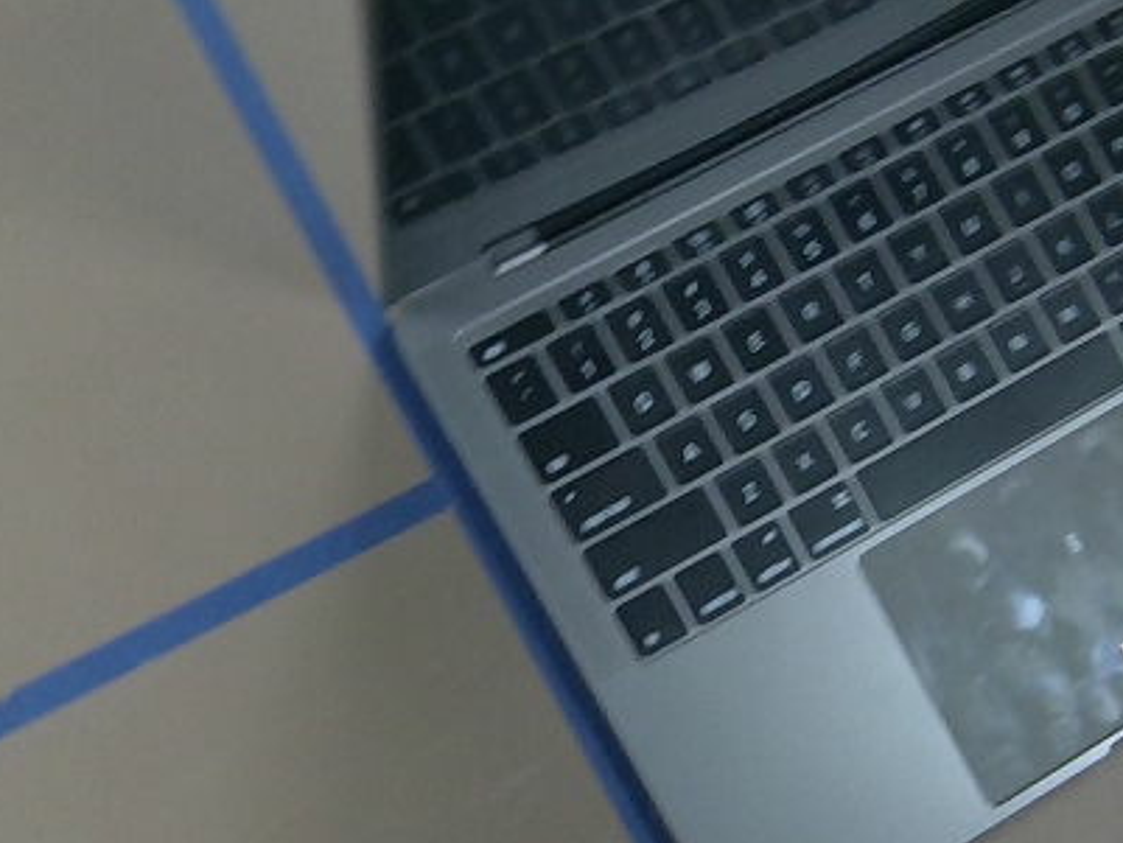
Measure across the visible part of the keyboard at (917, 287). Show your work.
Physical size ≈ 10.1 cm
Edges: (843, 148), (1005, 452)
Apparent size = √((1005 − 843)² + (452 − 148)²) = 344 px
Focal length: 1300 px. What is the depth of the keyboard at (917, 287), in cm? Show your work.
Depth = focal length × physical size ÷ apparent size = 1300 × 10.1 ÷ 344 = 38.2 cm
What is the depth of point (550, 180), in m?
0.329
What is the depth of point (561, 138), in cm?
30.9
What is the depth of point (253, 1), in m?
0.358
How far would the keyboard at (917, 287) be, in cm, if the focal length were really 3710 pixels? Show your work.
Depth = focal length × physical size ÷ apparent size = 3710 × 10.1 ÷ 344 = 108.9 cm
